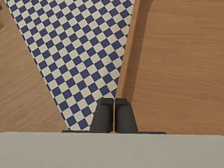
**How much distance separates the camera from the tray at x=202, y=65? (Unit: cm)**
~21.6 cm

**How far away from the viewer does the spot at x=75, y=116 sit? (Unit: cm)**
~22.9 cm

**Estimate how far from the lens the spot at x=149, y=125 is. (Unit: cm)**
~21.0 cm

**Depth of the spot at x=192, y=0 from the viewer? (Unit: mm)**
~235 mm

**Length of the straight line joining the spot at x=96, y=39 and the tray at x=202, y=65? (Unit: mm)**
~135 mm

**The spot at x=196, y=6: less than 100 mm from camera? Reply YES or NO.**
NO

